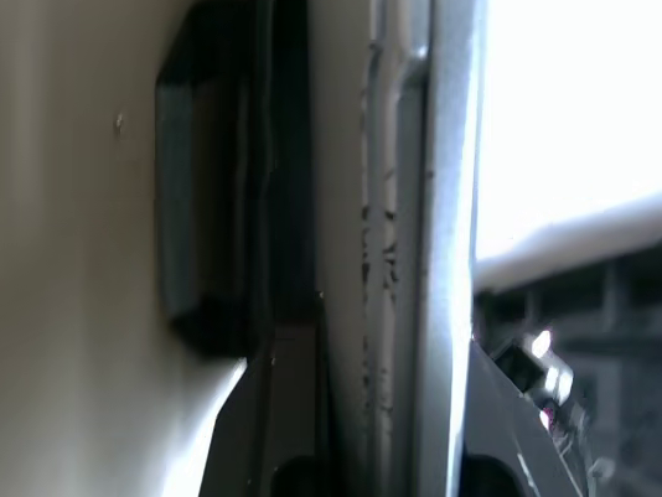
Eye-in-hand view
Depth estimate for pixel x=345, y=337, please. 2.4 inches
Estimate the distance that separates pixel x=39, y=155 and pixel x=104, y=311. 1.2 inches
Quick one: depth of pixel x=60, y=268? 3.2 inches
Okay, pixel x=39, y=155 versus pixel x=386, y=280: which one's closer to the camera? pixel x=386, y=280
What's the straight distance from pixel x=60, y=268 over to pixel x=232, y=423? 1.7 inches
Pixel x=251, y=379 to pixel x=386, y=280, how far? 1.0 inches
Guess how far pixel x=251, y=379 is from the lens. 2.7 inches
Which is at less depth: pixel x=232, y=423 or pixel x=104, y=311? pixel x=232, y=423
